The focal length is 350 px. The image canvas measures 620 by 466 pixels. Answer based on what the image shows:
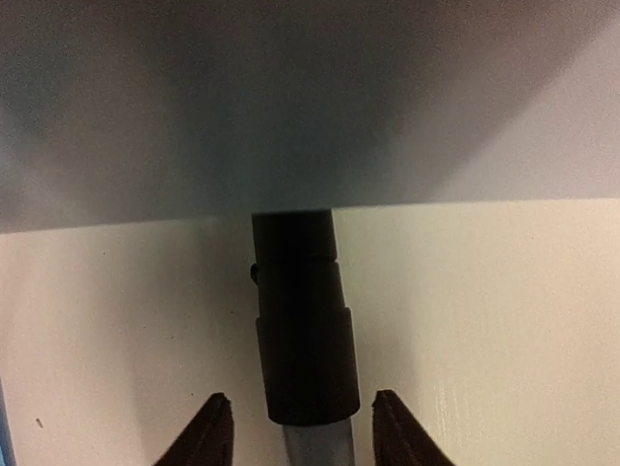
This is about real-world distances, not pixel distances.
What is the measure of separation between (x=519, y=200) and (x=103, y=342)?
18.7 cm

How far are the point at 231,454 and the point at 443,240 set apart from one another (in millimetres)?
110

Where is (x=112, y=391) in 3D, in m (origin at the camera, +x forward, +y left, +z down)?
(0.112, 0.077, 0.062)

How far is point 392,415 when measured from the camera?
0.252ft

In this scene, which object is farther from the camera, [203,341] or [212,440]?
[203,341]

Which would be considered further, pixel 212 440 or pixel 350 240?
pixel 350 240

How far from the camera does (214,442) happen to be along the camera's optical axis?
7.4cm

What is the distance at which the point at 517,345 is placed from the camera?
12.4 centimetres

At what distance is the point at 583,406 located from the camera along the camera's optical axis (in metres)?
0.12

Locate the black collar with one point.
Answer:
(302, 334)

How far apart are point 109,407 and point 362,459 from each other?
10.0cm

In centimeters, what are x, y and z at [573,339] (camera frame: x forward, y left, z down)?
(12.6, -12.4, 5.0)

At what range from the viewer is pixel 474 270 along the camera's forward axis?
13.1cm

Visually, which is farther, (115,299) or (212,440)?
(115,299)

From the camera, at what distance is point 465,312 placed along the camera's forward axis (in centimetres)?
12.7

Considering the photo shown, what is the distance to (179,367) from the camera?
116 mm

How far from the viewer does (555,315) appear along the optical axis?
128 mm

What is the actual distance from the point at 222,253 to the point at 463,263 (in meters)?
0.10
